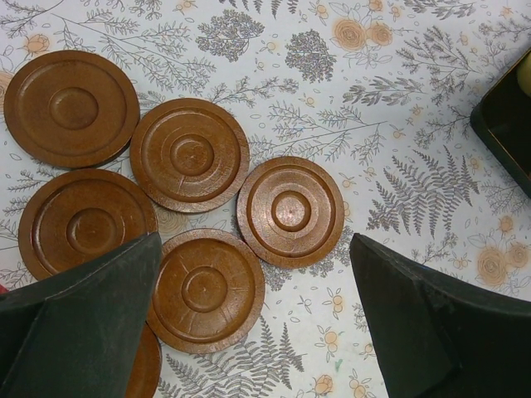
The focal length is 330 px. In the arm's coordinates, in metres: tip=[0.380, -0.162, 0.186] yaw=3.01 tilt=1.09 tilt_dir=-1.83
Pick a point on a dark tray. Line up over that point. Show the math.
Dark tray: at (500, 119)
Spot straight below the gripper: (216, 252)
Gap right in the picture ≈ 0.344 m
Gap up in the picture ≈ 0.168 m
Picture right, in the arm's axes = (cos(yaw), sin(yaw)) = (cos(3.01), sin(3.01)) = (-0.991, 0.131)
Picture up, in the arm's axes = (-sin(yaw), cos(yaw)) = (-0.131, -0.991)
Move = gap right × picture right + gap up × picture up = 0.344 × (-0.991, 0.131) + 0.168 × (-0.131, -0.991) = (-0.363, -0.121) m
New position = tip + move = (0.380, -0.162) + (-0.363, -0.121) = (0.017, -0.283) m
Distance to move = √((-0.363)² + (-0.121)²) = 0.383 m
Already lined up (within 0.02 m)? 0.383 ≥ 0.02, so no
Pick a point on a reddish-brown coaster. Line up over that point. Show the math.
Reddish-brown coaster: at (72, 109)
Spot straight below the gripper: (216, 252)
Gap right in the picture ≈ -0.133 m
Gap up in the picture ≈ 0.123 m
Picture right, in the arm's axes = (cos(yaw), sin(yaw)) = (cos(3.01), sin(3.01)) = (-0.991, 0.131)
Picture up, in the arm's axes = (-sin(yaw), cos(yaw)) = (-0.131, -0.991)
Move = gap right × picture right + gap up × picture up = -0.133 × (-0.991, 0.131) + 0.123 × (-0.131, -0.991) = (0.116, -0.139) m
New position = tip + move = (0.380, -0.162) + (0.116, -0.139) = (0.496, -0.301) m
Distance to move = √(0.116² + (-0.139)²) = 0.181 m
Already lined up (within 0.02 m)? 0.181 ≥ 0.02, so no
